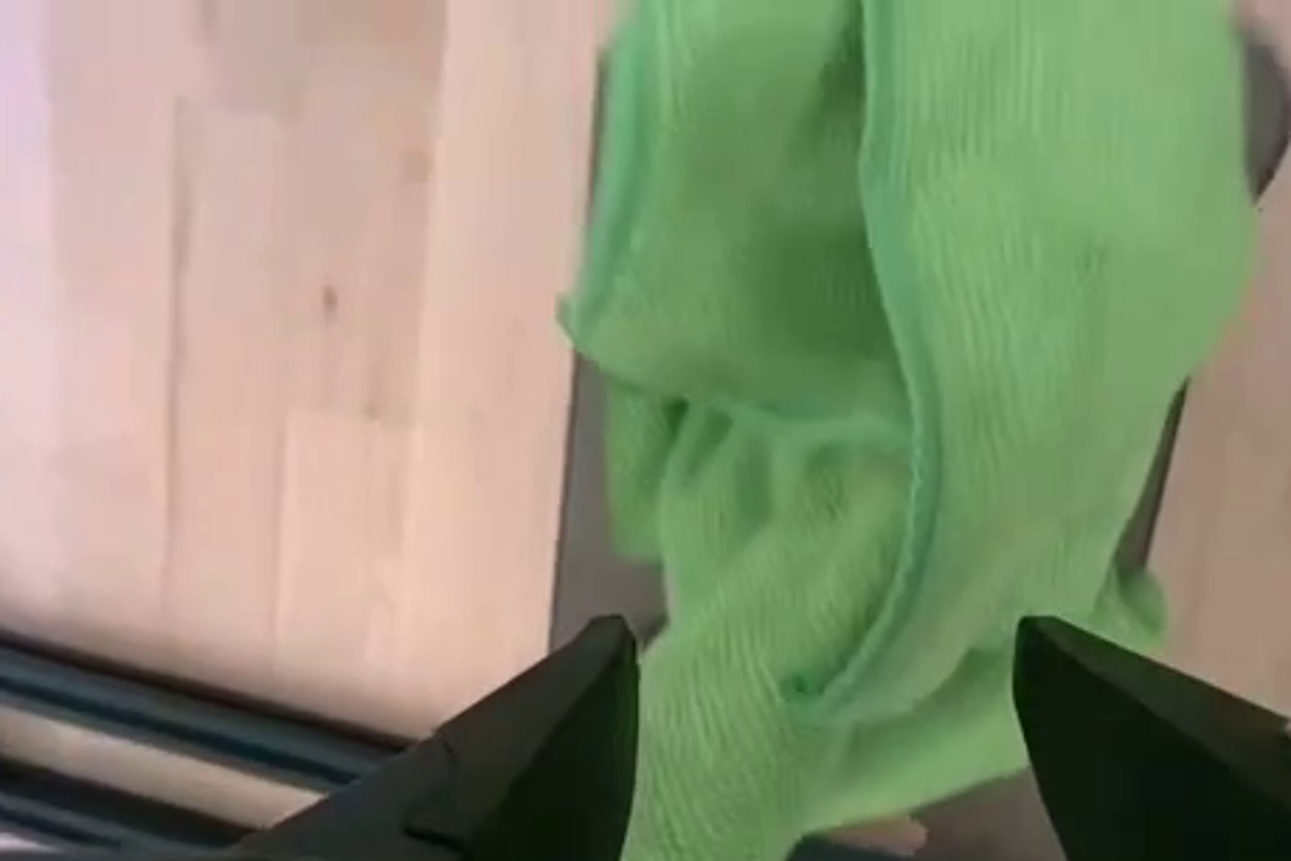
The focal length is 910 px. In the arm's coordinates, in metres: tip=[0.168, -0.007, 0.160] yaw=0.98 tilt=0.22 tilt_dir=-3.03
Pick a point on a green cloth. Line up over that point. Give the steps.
Green cloth: pixel (929, 367)
Spot straight below the gripper: (860, 479)
Gap right in the picture ~ 0.012 m
Gap up in the picture ~ 0.036 m
Picture right, in the arm's axes = (cos(yaw), sin(yaw)) = (cos(0.98), sin(0.98)) = (0.557, 0.830)
Picture up, in the arm's axes = (-sin(yaw), cos(yaw)) = (-0.830, 0.557)
Move = gap right * picture right + gap up * picture up = 0.012 * (0.557, 0.830) + 0.036 * (-0.830, 0.557) = (-0.023, 0.030) m
Target = tip + move = (0.168, -0.007) + (-0.023, 0.030) = (0.145, 0.023) m
Length of the move = sqrt((-0.023)**2 + 0.030**2) = 0.038 m
Already lined up (within 0.02 m)? 0.038 >= 0.02, so no
